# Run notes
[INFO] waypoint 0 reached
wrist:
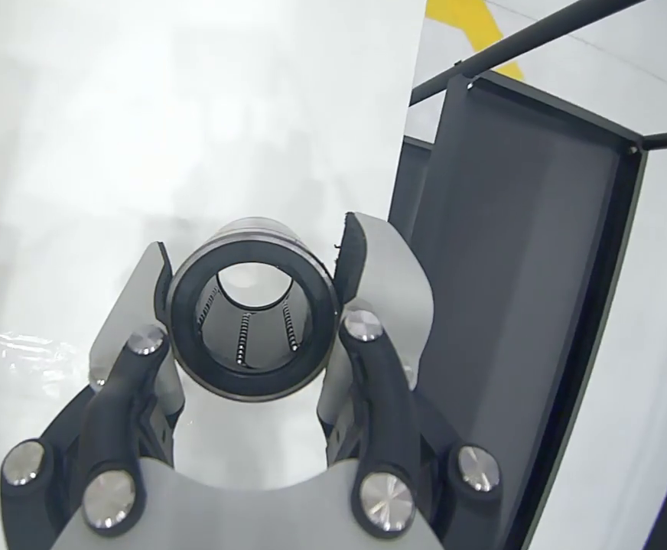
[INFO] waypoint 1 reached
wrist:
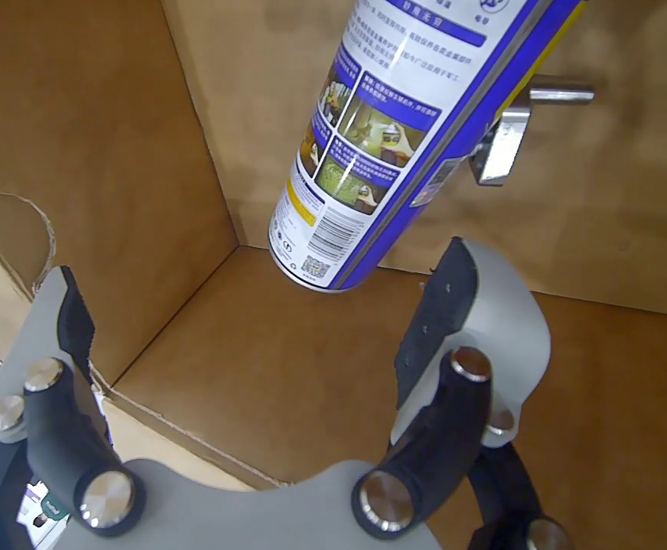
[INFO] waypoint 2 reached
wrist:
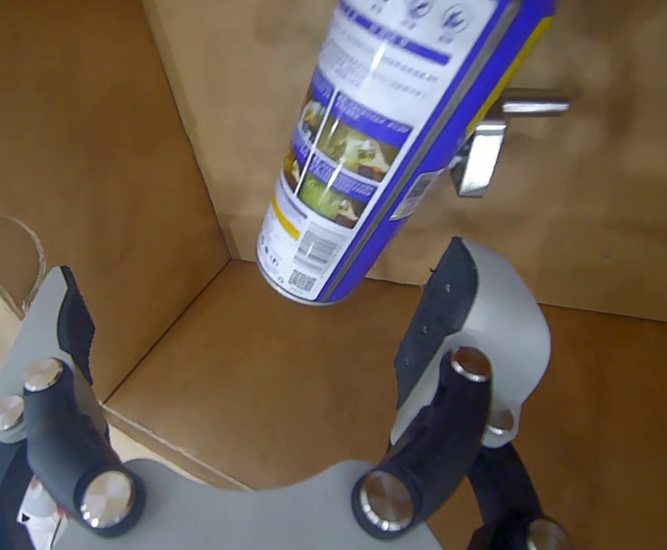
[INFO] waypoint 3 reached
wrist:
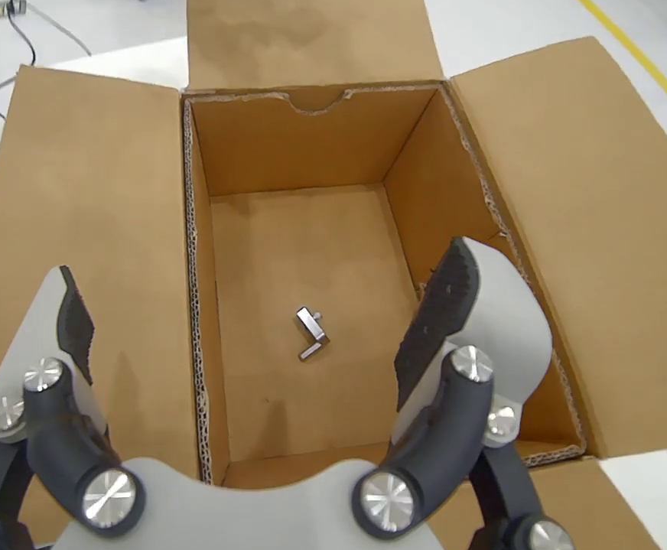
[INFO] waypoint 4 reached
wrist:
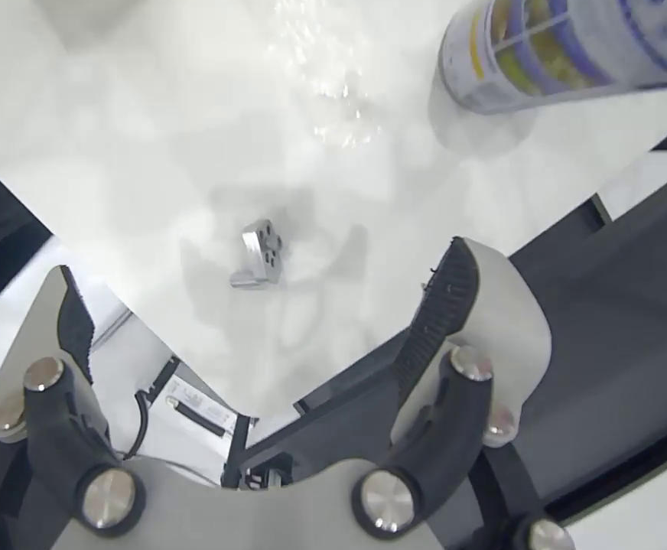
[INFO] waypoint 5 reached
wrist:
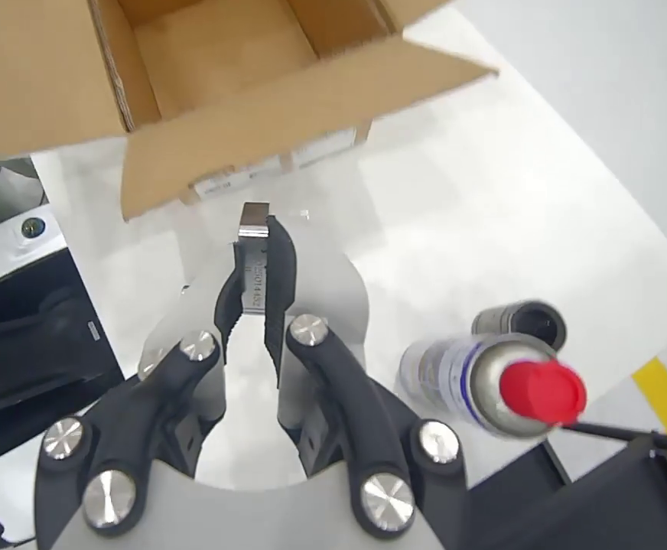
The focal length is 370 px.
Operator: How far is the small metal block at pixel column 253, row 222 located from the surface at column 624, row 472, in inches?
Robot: 29.9 inches
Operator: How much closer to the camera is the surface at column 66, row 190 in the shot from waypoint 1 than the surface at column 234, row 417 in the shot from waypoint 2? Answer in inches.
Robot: 1.2 inches
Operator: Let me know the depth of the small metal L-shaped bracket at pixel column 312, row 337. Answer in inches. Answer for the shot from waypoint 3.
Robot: 15.1 inches
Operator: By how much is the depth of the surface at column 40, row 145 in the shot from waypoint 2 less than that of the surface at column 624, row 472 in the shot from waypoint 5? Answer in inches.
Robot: 18.7 inches
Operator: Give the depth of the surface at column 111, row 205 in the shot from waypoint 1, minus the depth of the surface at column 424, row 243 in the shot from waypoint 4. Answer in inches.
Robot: -2.9 inches
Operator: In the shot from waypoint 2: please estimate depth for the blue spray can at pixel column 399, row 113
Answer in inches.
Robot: 4.7 inches
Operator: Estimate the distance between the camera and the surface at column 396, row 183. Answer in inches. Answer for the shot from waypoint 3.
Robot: 17.0 inches
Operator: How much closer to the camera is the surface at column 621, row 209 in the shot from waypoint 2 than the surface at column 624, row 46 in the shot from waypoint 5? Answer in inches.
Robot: 49.0 inches
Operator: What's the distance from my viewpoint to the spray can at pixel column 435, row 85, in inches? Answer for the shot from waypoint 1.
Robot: 4.5 inches
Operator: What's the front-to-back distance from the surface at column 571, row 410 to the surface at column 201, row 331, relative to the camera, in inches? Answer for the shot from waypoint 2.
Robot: 2.3 inches
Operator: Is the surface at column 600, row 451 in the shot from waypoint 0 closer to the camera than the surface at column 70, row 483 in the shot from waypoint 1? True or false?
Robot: false
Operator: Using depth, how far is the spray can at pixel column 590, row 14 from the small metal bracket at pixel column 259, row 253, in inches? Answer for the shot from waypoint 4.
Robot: 7.0 inches
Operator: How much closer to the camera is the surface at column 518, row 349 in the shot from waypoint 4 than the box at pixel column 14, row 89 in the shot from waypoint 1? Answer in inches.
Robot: 1.3 inches
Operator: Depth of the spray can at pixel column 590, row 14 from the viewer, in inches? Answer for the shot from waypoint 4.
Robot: 4.1 inches
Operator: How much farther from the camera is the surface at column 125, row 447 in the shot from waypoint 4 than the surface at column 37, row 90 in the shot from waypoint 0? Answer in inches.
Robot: 33.0 inches
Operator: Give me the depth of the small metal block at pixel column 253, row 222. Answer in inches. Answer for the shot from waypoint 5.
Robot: 4.7 inches
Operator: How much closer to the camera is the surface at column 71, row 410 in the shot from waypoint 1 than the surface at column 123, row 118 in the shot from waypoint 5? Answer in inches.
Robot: 7.9 inches
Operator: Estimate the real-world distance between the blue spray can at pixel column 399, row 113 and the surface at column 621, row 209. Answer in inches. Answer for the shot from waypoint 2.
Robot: 4.8 inches
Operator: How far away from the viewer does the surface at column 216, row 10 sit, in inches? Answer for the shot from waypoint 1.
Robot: 7.0 inches
